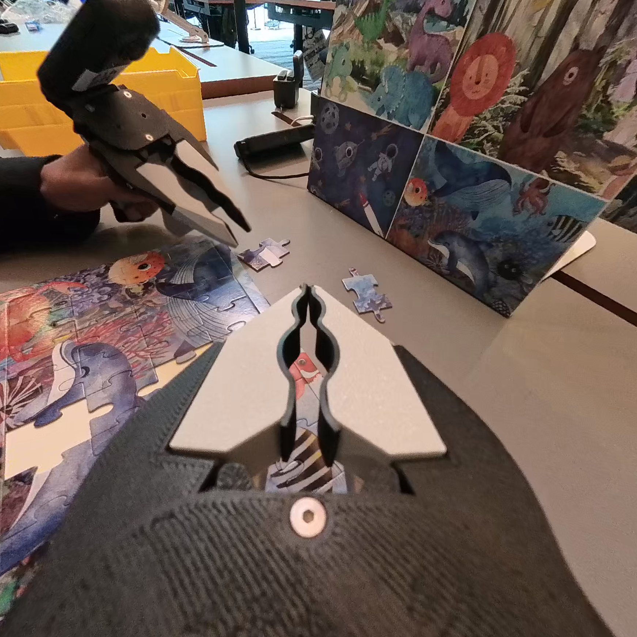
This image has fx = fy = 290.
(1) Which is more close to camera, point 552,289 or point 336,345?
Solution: Point 336,345.
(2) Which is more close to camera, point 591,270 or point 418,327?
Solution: Point 418,327.
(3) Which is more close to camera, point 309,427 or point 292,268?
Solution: Point 309,427.
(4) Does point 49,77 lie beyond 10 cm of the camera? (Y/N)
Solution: Y.
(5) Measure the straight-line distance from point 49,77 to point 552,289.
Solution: About 48 cm.
